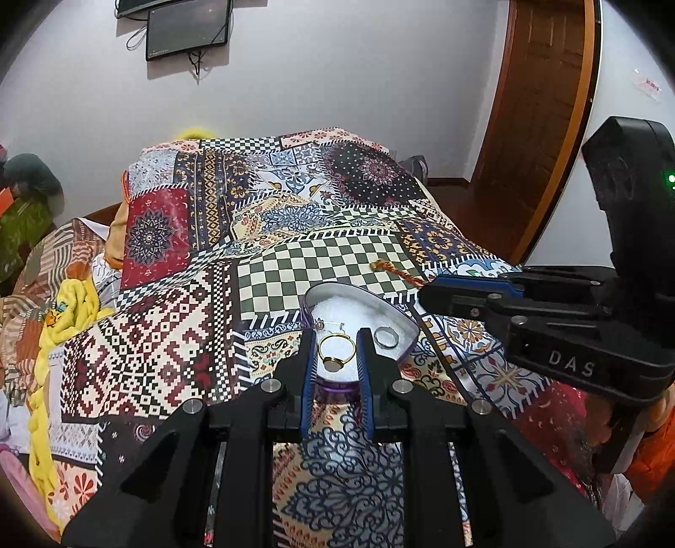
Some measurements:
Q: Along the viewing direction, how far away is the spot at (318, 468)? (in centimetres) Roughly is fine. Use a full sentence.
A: The distance from the camera to the spot at (318, 468) is 13 centimetres.
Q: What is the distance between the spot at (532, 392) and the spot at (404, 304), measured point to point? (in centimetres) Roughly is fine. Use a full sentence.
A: The direct distance between the spot at (532, 392) and the spot at (404, 304) works out to 16 centimetres.
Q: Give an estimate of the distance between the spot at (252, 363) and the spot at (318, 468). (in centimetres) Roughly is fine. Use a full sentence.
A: Measured in 3D, the distance from the spot at (252, 363) to the spot at (318, 468) is 10 centimetres.
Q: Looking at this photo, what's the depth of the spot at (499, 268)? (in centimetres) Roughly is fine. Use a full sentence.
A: The camera is separated from the spot at (499, 268) by 32 centimetres.
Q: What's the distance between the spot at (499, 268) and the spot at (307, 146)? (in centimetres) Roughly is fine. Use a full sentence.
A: The 3D distance between the spot at (499, 268) and the spot at (307, 146) comes to 59 centimetres.
